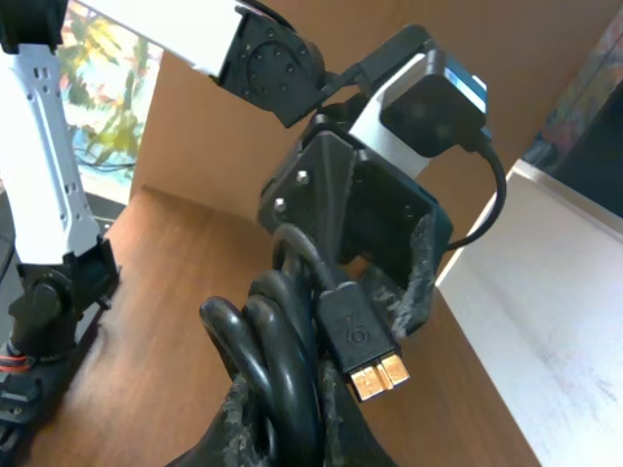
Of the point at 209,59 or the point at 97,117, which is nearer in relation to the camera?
the point at 209,59

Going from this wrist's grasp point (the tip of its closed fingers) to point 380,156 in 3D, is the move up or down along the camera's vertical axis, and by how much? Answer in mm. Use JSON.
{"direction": "up", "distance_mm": 80}

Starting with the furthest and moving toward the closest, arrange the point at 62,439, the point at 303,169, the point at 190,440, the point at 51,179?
the point at 190,440
the point at 62,439
the point at 51,179
the point at 303,169

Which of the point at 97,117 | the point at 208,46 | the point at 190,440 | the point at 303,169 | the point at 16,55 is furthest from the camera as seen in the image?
the point at 97,117

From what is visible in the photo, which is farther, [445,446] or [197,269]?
[197,269]

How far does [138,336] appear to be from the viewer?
590 millimetres

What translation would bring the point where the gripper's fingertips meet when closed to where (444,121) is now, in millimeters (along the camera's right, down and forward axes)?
(74, -95, 133)

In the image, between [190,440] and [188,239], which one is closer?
[190,440]

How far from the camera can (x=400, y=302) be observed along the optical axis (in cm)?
21.5

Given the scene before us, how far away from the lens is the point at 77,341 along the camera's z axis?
0.51 meters

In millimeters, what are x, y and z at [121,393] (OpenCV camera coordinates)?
(-230, 194, 501)

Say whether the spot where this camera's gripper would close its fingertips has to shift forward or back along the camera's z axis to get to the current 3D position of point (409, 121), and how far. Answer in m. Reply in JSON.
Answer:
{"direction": "forward", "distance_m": 0.139}

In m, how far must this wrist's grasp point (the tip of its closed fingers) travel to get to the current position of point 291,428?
0.02

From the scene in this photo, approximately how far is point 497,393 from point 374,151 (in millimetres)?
770

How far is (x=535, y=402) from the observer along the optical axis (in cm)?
76.3

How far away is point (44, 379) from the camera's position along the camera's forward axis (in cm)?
44.7

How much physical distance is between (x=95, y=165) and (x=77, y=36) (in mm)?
771

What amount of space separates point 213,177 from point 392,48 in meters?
0.74

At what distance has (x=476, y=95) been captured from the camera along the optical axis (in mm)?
219

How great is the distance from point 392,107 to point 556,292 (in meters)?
0.73

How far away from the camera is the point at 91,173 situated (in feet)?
8.51

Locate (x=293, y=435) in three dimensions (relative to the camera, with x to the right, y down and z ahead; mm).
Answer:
(-3, 34, 71)

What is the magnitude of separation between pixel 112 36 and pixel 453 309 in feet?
7.87

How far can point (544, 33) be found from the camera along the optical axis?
2.901ft

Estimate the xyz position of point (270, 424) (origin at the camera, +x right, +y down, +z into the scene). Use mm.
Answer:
(-6, 30, 65)

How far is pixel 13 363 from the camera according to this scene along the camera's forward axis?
0.44 metres

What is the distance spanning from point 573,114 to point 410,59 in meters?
0.95
